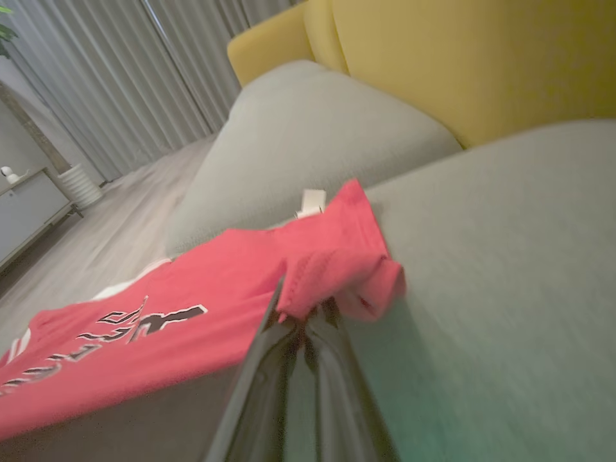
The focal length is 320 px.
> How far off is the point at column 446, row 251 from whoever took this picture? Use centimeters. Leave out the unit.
22.3
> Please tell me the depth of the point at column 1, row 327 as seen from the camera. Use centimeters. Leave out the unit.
144.4
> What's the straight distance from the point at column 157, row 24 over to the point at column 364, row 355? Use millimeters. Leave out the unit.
3732
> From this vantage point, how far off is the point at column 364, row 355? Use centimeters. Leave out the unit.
17.4
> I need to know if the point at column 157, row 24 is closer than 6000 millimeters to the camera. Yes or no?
yes
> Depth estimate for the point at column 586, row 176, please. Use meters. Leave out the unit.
0.243
